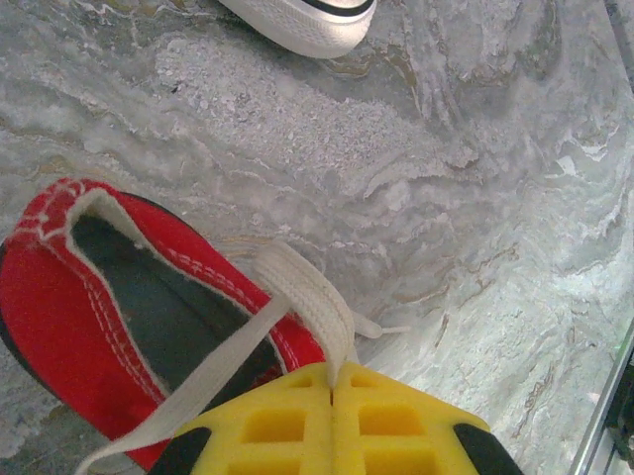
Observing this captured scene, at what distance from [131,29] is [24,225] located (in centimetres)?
10.4

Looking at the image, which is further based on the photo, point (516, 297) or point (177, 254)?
point (516, 297)

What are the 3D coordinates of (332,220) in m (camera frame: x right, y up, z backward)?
(0.006, 0.010, -0.212)

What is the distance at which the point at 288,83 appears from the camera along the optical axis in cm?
20.4

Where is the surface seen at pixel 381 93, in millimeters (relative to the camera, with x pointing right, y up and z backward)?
(37, 90, -241)

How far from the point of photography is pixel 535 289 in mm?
321

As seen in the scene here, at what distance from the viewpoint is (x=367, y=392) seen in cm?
7.4

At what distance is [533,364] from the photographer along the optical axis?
309 mm

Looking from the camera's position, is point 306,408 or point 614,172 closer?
point 306,408

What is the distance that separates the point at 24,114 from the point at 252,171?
0.090 metres

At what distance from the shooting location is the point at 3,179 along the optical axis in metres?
0.135

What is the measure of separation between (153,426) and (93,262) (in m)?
0.048

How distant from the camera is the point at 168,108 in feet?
0.553

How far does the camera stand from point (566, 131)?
1.239ft

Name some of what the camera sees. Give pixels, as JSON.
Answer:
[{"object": "white lace", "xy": [307, 297]}]

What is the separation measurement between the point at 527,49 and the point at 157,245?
374 millimetres

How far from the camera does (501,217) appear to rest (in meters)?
0.302

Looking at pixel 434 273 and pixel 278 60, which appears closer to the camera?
pixel 278 60
